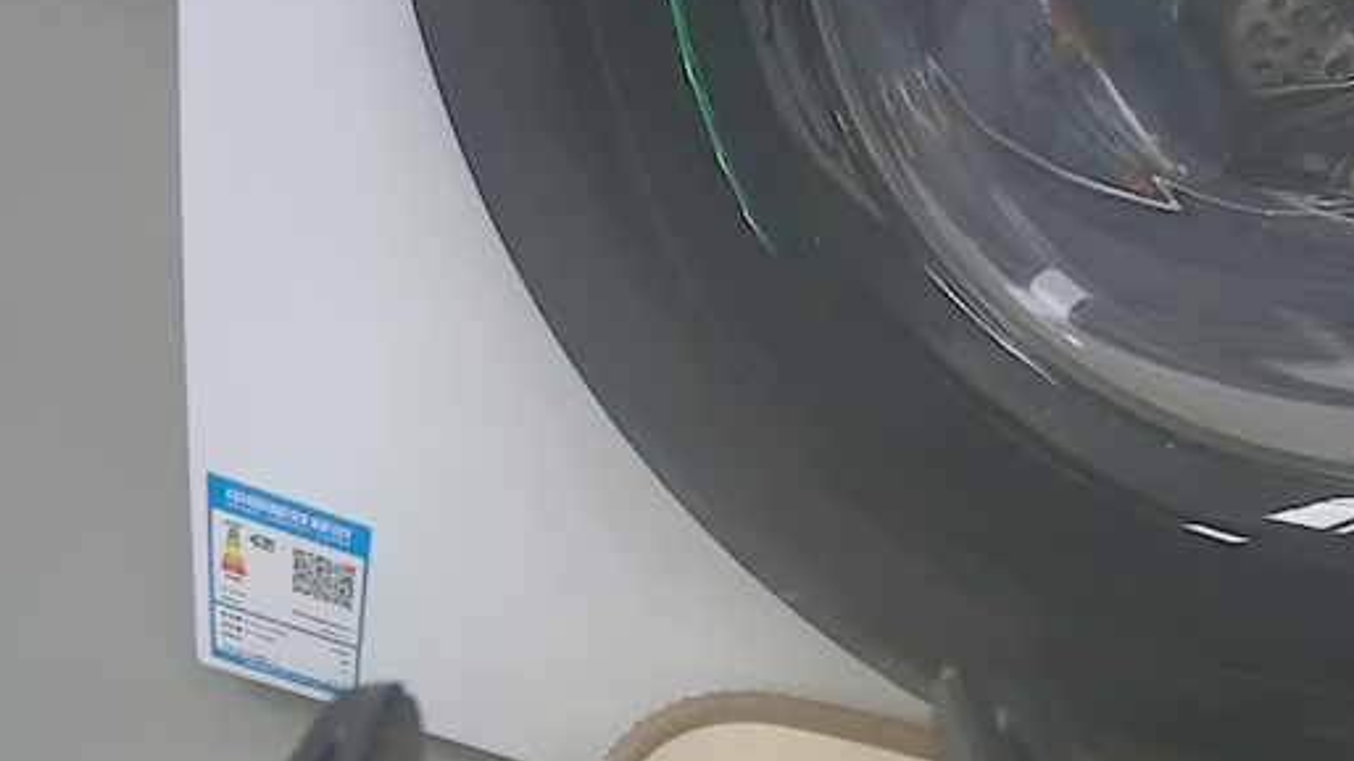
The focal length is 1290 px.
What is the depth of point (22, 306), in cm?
69.3
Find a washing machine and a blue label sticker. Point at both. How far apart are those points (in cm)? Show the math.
Washing machine: pixel (849, 283), depth ≈ 35.2 cm
Blue label sticker: pixel (285, 559), depth ≈ 48.5 cm
Difference in the image plane ≈ 21.4 cm
Depth difference = 48.5 - 35.2 = 13.3 cm
Distance = √(difference in the image plane² + depth difference²) = √(21.4² + 13.3²) = 25.2 cm
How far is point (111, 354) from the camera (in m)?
0.680
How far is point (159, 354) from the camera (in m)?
0.687
